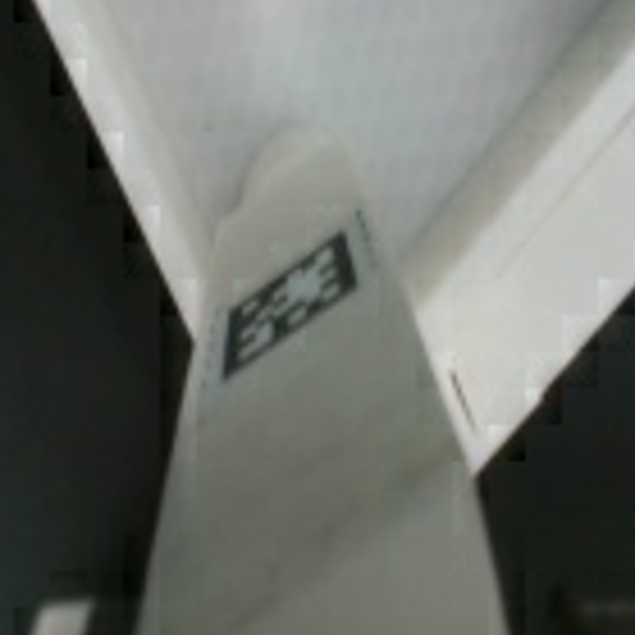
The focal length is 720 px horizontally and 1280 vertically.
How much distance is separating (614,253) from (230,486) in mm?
120

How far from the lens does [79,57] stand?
15.5 centimetres

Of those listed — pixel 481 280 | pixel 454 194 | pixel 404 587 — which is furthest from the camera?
pixel 454 194

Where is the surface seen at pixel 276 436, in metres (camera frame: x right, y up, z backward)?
(-0.005, -0.008, -0.087)

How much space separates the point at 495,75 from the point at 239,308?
96mm

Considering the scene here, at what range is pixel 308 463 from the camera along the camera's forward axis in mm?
80

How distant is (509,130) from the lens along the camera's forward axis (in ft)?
0.610

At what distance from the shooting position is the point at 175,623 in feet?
0.235

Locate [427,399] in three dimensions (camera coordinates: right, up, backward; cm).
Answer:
(1.2, -0.5, -7.8)

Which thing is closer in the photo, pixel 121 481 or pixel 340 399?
pixel 340 399

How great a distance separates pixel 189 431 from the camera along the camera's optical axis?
9.9 centimetres

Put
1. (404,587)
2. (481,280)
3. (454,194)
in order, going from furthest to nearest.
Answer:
(454,194) → (481,280) → (404,587)

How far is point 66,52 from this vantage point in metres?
0.154

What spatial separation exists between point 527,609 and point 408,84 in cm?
9.7

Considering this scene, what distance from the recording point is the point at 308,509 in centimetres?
7.4

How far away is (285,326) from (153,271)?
94 millimetres

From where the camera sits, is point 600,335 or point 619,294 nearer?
point 619,294

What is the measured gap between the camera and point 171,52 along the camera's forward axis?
0.181 meters

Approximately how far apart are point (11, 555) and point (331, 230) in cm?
12.4

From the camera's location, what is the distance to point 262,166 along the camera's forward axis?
17.9 cm

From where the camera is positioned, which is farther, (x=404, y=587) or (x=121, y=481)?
(x=121, y=481)

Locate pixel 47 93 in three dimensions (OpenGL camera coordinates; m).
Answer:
(-0.068, 0.032, -0.182)

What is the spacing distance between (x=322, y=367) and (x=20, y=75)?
0.398ft
